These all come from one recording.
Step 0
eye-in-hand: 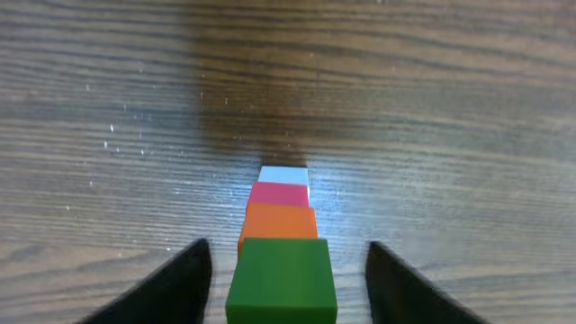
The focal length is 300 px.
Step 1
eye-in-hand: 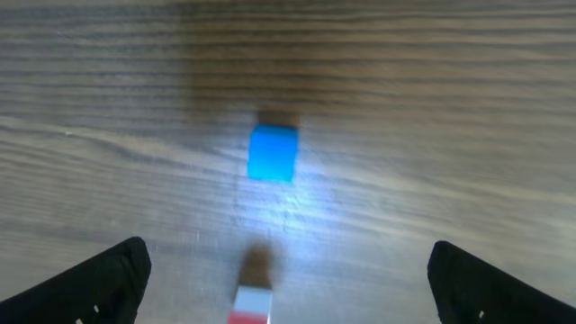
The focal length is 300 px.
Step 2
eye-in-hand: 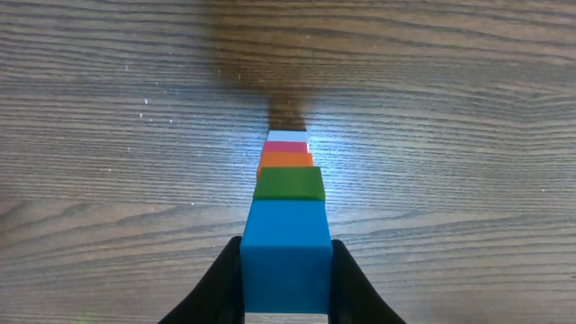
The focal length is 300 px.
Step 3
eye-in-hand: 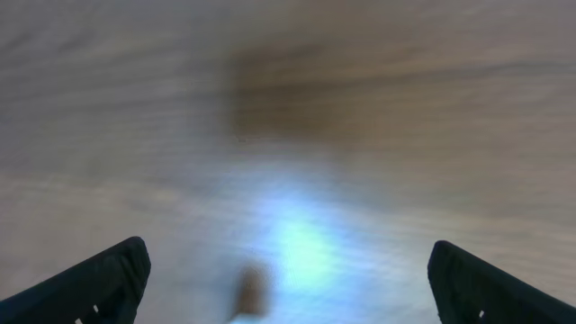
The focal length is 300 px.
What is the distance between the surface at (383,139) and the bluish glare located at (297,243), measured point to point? roughly 10.6 centimeters
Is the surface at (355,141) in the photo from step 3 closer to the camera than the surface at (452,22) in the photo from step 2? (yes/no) no
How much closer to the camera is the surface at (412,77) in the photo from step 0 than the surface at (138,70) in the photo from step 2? 4.0 centimeters
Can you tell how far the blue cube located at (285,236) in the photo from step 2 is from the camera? roughly 8.5 centimeters
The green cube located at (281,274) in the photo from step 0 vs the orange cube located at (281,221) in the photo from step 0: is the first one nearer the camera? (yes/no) yes
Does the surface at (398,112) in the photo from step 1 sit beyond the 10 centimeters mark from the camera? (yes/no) yes
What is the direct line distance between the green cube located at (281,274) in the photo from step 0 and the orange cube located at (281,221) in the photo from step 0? roughly 3.0 centimeters
